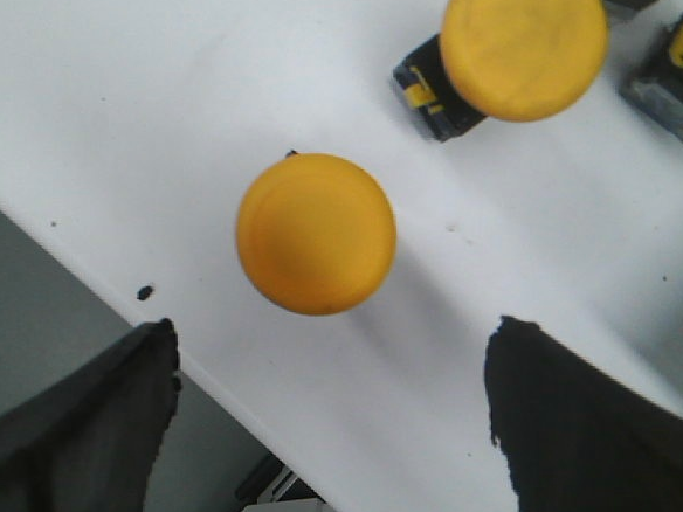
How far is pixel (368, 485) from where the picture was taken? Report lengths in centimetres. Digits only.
22.1

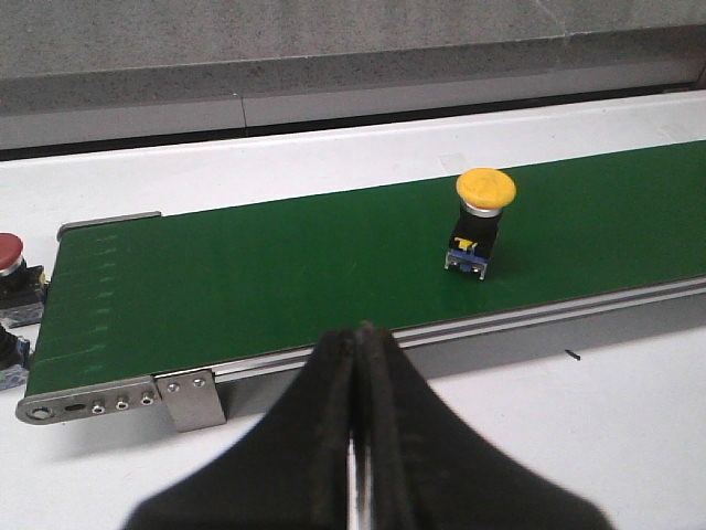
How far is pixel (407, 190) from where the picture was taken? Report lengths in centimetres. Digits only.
46.2

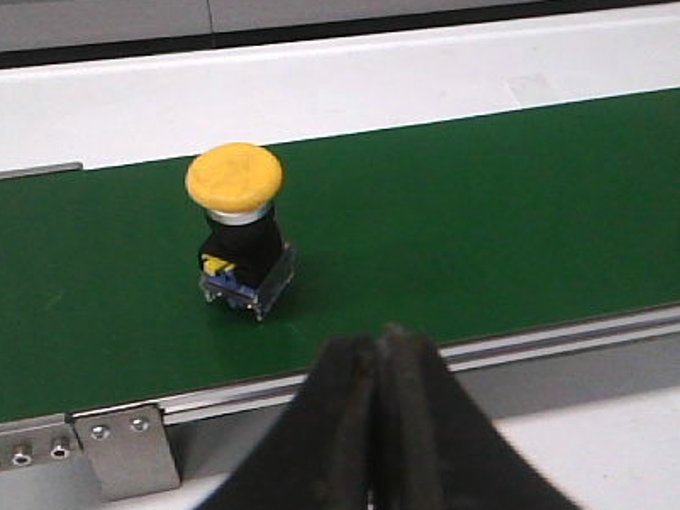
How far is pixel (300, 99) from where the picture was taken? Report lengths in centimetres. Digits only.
59.1

